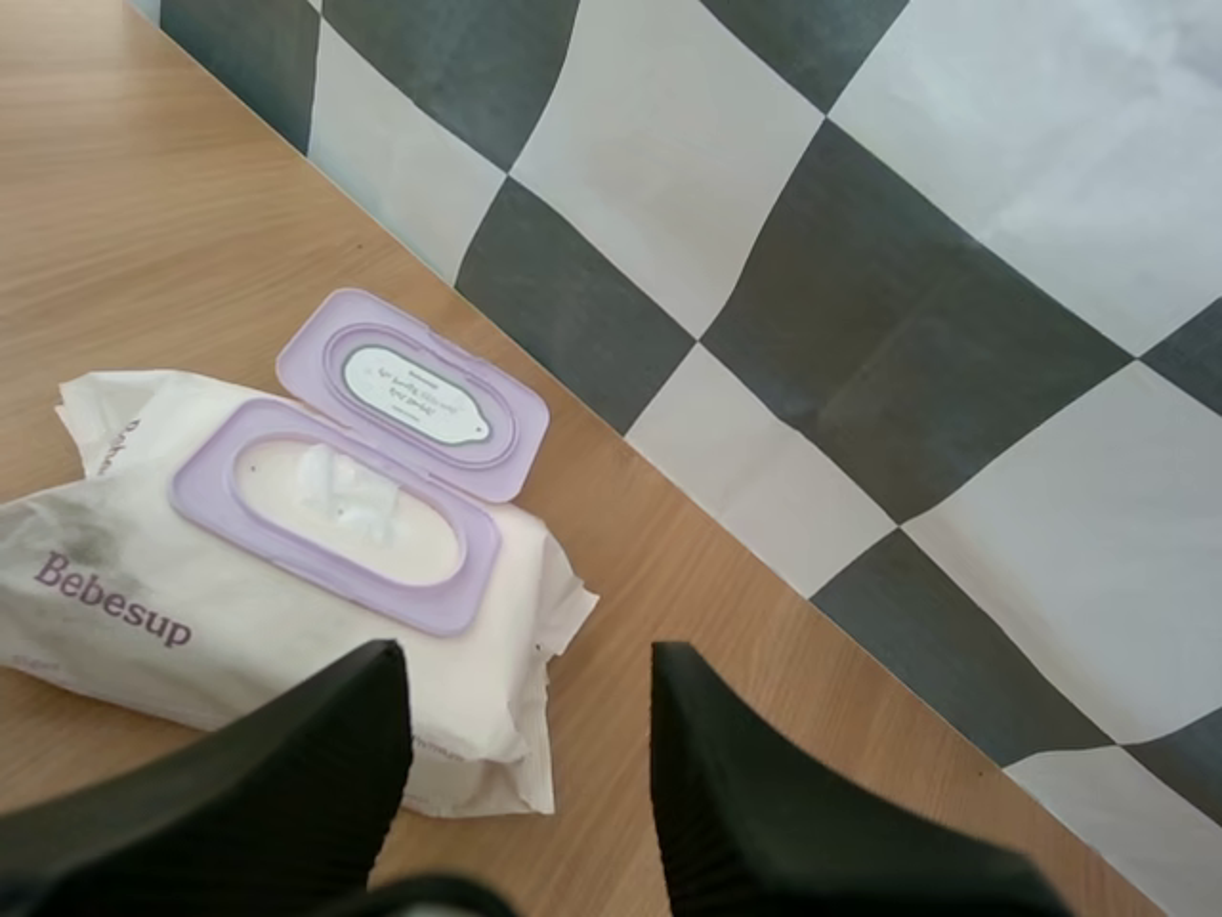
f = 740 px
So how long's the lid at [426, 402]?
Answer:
Roughly 0.110 metres.
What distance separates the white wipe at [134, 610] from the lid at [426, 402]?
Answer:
Best guess: 0.137 metres.
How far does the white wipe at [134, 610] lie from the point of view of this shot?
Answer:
0.228 metres or so.
